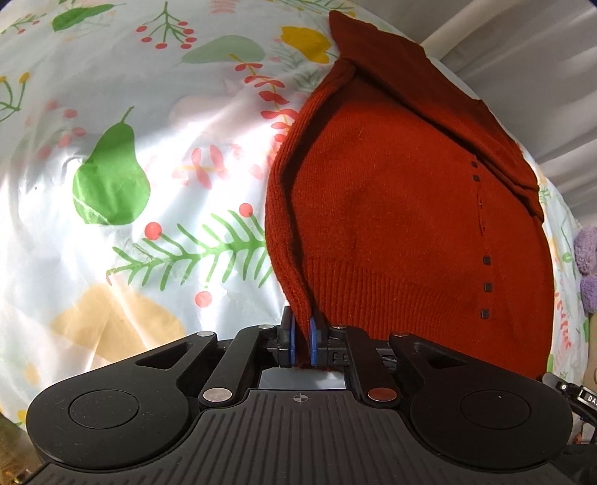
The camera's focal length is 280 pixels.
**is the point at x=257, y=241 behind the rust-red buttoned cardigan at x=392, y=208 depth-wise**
No

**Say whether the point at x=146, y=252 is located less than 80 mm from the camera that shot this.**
No

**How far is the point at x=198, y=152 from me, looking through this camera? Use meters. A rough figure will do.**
Depth: 0.18 m.

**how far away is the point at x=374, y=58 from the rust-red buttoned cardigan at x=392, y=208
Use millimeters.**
Best guess: 219 mm.

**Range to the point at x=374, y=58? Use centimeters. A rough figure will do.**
29 cm from the camera.

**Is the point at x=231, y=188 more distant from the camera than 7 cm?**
Yes

